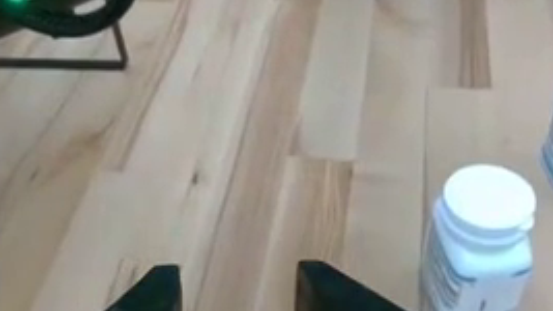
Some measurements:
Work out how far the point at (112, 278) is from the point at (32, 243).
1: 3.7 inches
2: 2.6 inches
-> 2
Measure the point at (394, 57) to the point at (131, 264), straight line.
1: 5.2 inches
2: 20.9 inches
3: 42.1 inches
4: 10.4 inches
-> 4
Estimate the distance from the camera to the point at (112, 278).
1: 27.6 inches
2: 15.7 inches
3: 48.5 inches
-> 2
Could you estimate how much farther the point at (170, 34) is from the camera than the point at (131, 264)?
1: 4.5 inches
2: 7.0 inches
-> 2
